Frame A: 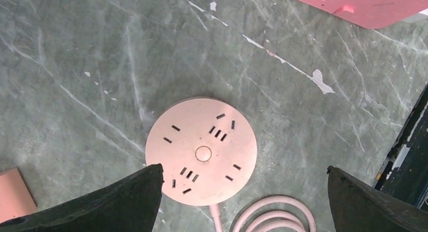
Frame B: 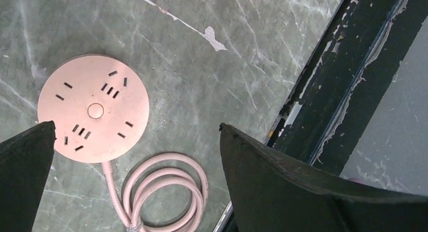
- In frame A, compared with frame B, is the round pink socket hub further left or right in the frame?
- Right
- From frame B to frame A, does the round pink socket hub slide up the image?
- No
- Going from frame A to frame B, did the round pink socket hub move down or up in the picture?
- Up
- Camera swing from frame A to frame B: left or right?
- Right
